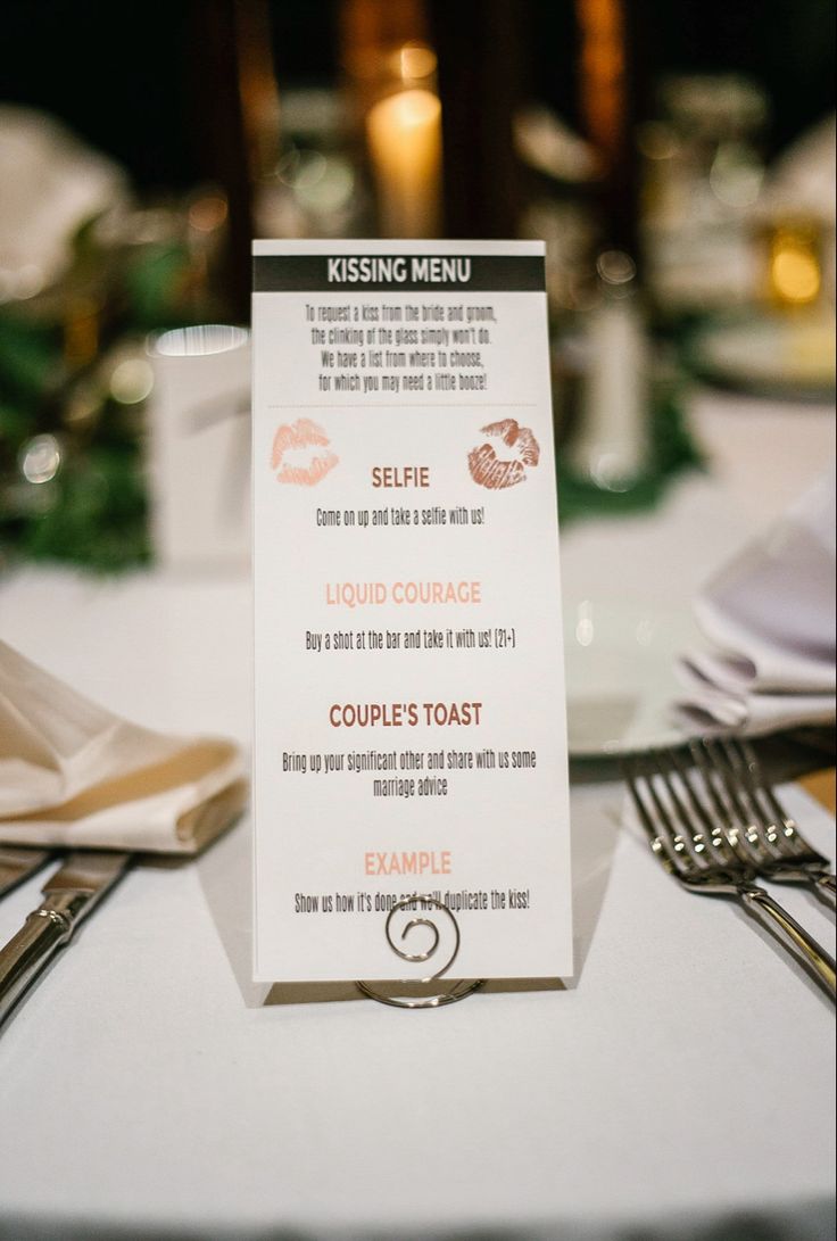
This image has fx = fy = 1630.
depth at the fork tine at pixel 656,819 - 54.6 centimeters
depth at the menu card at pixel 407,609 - 47.3 centimeters
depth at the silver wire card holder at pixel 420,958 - 46.4 centimeters
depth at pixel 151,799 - 53.5 centimeters
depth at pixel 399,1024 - 45.5 centimeters
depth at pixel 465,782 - 47.2 centimeters
